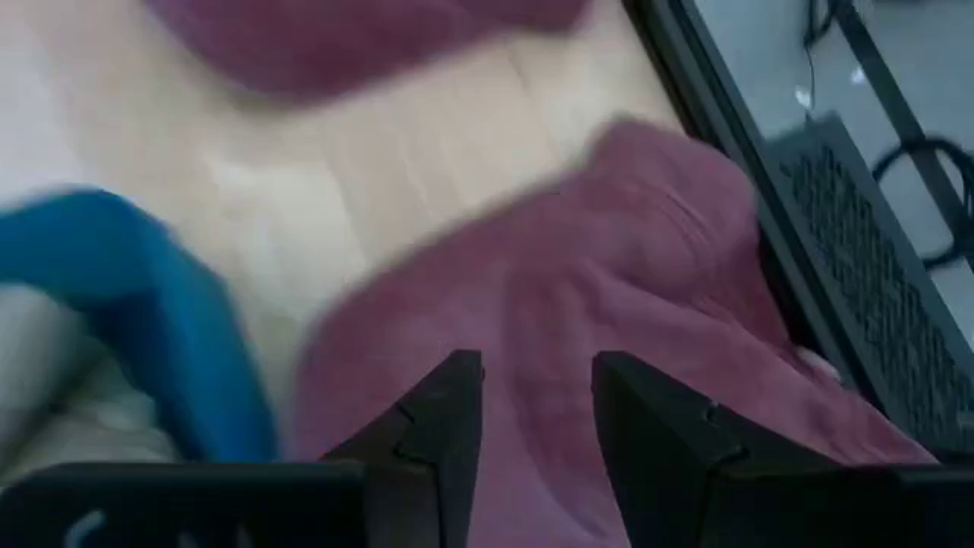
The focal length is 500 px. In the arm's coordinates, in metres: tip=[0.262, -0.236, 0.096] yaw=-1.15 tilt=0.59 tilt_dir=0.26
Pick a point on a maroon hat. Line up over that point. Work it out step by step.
Maroon hat: pixel (302, 47)
Where the gripper would land: (505, 370)
Gap right in the image: about -0.079 m
Gap up in the image: about 0.126 m
Image right, in the arm's axes = (cos(yaw), sin(yaw)) = (cos(-1.15), sin(-1.15)) = (0.408, -0.913)
Image up, in the arm's axes = (-sin(yaw), cos(yaw)) = (0.913, 0.408)
Move = gap right * image right + gap up * image up = -0.079 * (0.408, -0.913) + 0.126 * (0.913, 0.408) = (0.083, 0.124) m
Goal = tip + move = (0.262, -0.236) + (0.083, 0.124) = (0.345, -0.112) m
Distance to move = sqrt(0.083^2 + 0.124^2) = 0.149 m
Lined up to begin with (within 0.02 m)? 0.149 >= 0.02, so no
